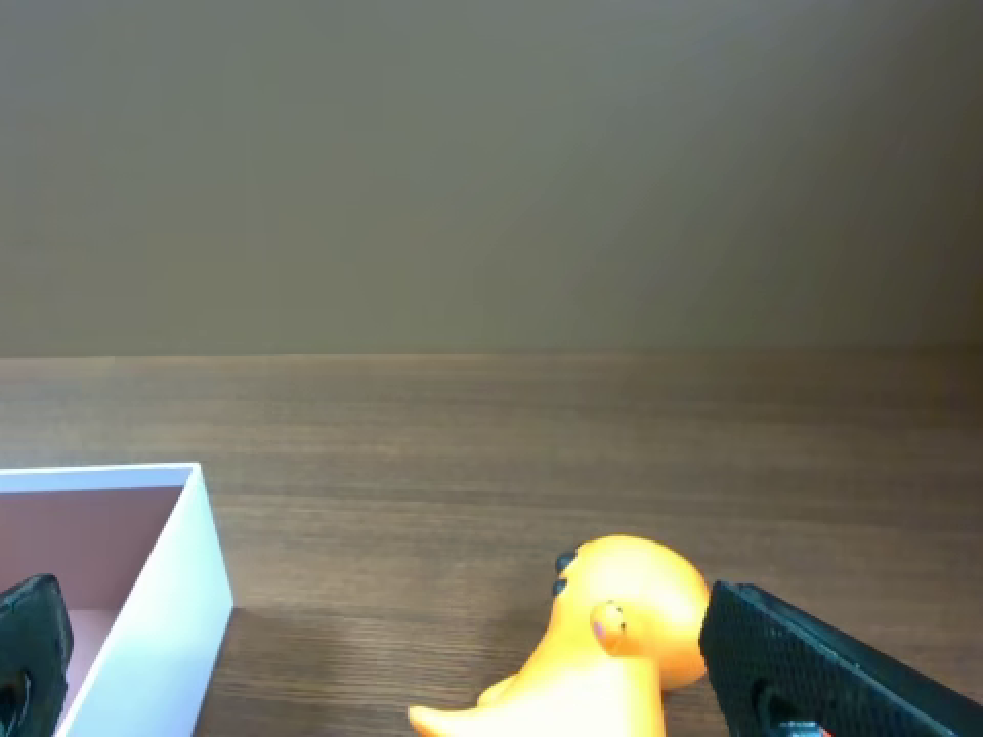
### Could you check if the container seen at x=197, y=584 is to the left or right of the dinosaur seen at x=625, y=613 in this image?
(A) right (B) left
B

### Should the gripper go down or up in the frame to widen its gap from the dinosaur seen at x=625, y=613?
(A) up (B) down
A

